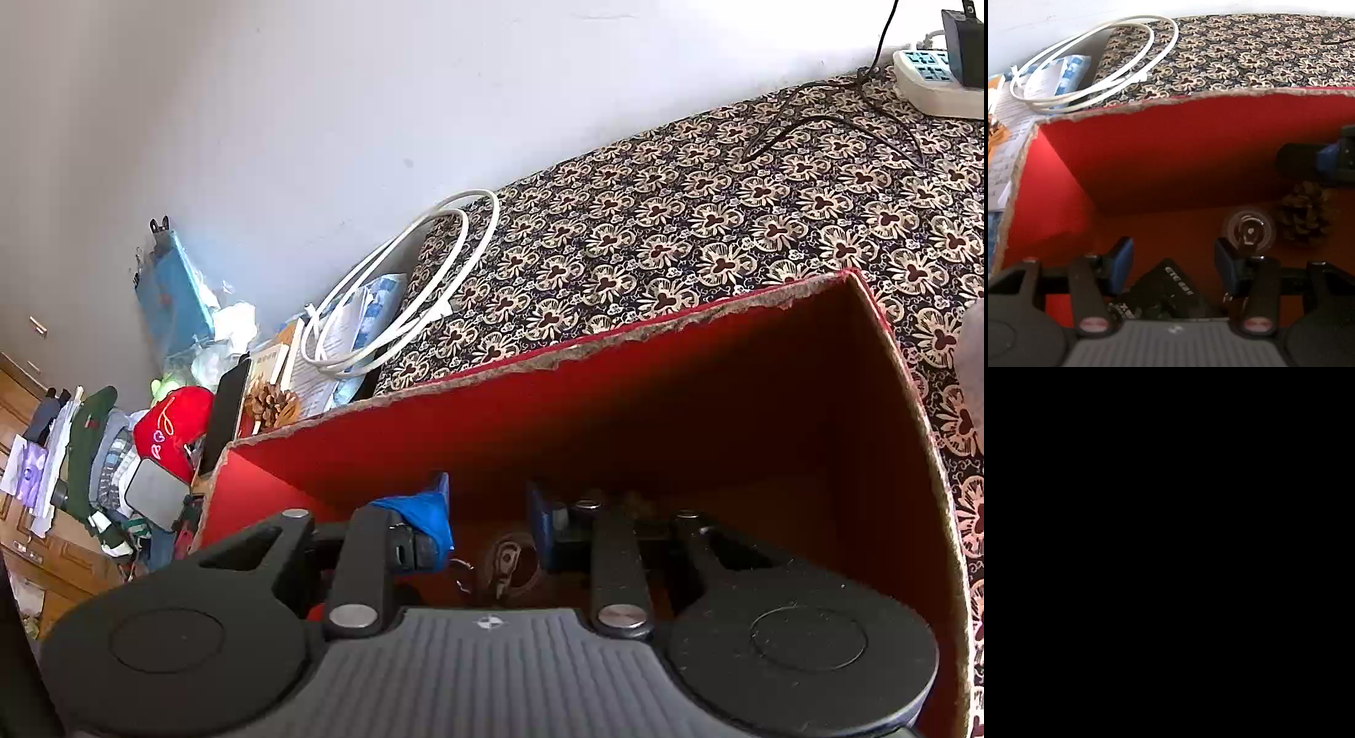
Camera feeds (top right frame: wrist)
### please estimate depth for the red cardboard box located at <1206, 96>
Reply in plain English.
Along the camera's viewing axis, the red cardboard box located at <1206, 96> is 139 millimeters out.

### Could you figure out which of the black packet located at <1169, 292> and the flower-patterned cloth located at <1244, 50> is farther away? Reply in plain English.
Between the black packet located at <1169, 292> and the flower-patterned cloth located at <1244, 50>, the more distant from the lens is the flower-patterned cloth.

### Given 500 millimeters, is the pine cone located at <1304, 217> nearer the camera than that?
yes

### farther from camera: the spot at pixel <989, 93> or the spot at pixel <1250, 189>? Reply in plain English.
Between the spot at pixel <989, 93> and the spot at pixel <1250, 189>, the greater distance from the camera belongs to the spot at pixel <989, 93>.

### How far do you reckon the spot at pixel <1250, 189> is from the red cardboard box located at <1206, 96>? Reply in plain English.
Taking depth into account, the spot at pixel <1250, 189> and the red cardboard box located at <1206, 96> are 104 millimeters apart.

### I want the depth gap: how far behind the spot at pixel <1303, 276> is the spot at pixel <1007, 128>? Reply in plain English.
Depth-wise, the spot at pixel <1007, 128> exceeds the spot at pixel <1303, 276> by 277 millimeters.

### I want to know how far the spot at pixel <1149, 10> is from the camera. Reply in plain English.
Looking through the camera, the spot at pixel <1149, 10> is about 445 millimeters away.

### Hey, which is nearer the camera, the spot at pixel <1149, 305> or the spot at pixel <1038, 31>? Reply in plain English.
Measured from the camera, the closer of the spot at pixel <1149, 305> and the spot at pixel <1038, 31> is the spot at pixel <1149, 305>.

